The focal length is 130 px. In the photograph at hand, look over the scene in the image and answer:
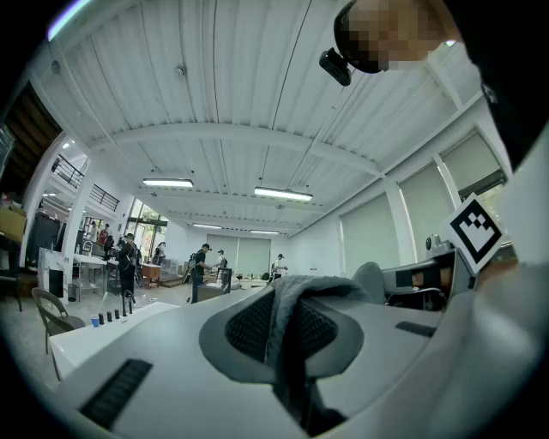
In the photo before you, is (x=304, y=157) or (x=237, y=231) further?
(x=237, y=231)

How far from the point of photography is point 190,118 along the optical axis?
1.288m

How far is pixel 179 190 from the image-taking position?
2.957 meters

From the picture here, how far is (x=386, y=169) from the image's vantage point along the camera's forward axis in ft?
5.886

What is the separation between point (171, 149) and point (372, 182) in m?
3.810

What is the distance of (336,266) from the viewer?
318.4 centimetres

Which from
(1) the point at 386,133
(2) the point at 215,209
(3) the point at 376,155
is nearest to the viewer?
(1) the point at 386,133

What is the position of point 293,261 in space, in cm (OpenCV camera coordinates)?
(66.8, 165.9, 506.0)

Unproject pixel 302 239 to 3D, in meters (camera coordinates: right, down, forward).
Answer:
(1.050, 0.788, 5.314)

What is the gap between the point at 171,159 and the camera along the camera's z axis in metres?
1.956

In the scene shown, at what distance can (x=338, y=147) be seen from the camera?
177.1 centimetres

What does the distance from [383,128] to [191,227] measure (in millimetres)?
6429

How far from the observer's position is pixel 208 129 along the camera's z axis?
1.366 m

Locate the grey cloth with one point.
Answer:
(287, 317)

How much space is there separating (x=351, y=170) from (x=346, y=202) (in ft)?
3.800

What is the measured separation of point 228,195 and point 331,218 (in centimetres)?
298.0

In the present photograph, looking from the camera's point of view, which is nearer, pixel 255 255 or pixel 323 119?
pixel 323 119

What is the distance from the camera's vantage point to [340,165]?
6.958 feet
